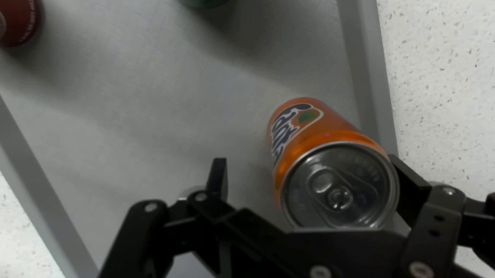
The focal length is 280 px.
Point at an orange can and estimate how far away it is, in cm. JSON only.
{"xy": [335, 180], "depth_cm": 12.8}
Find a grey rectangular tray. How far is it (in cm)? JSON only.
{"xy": [147, 85], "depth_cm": 21.7}
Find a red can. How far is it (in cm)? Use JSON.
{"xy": [16, 36], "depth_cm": 19.2}
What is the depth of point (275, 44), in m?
0.206
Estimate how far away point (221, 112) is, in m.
0.223
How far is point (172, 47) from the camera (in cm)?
20.8
